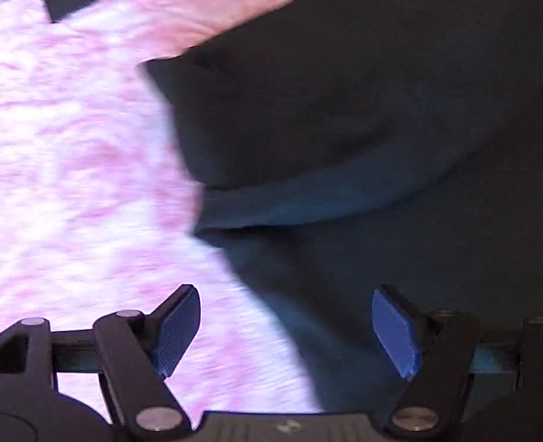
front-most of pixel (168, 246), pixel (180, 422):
pixel (180, 422)
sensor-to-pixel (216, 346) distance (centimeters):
26.0
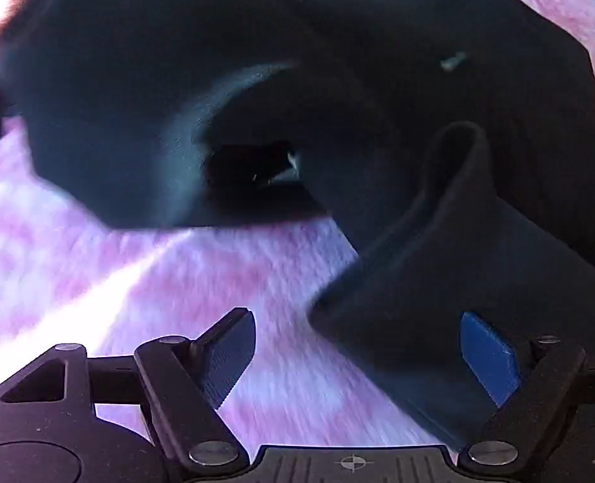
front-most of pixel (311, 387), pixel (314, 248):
pixel (311, 387)
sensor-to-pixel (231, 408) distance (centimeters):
16.8
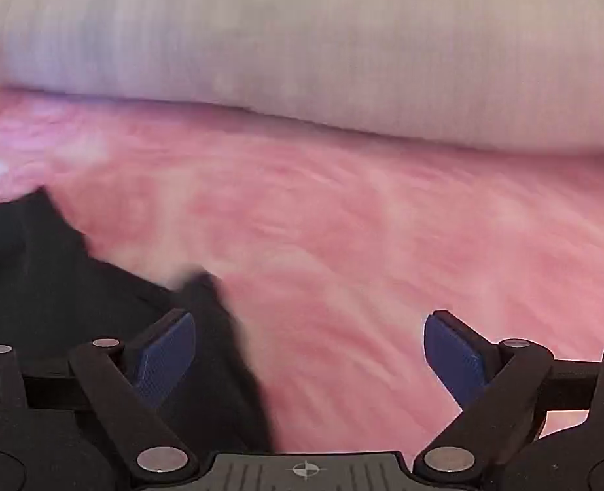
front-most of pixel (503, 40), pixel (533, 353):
pixel (533, 353)
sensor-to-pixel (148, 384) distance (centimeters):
9.6
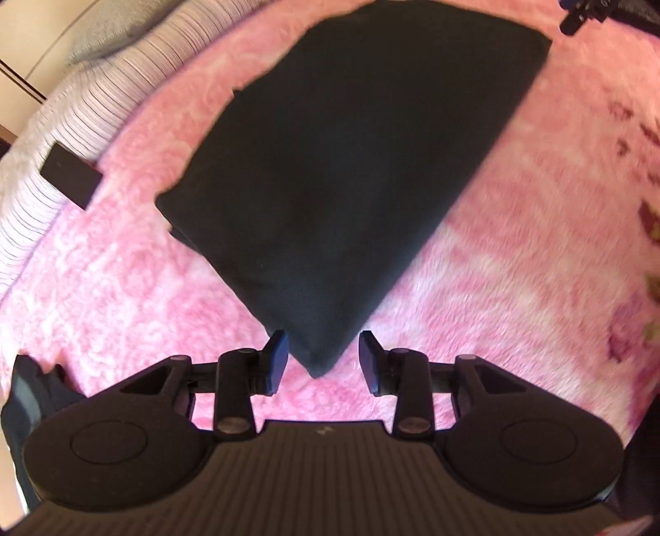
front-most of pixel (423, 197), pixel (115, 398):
pixel (115, 398)
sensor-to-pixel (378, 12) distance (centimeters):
35.5
